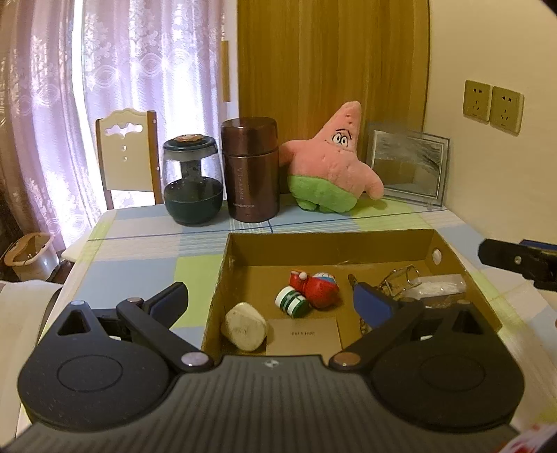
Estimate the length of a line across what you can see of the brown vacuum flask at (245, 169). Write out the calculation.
Real size: about 10.3 cm
Opposite edges: (224, 171), (278, 168)
Apparent size = sqrt((278 - 224)^2 + (171 - 168)^2) = 54 px
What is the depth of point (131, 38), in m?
0.920
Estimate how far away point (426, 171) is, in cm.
54.1
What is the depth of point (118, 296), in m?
0.329
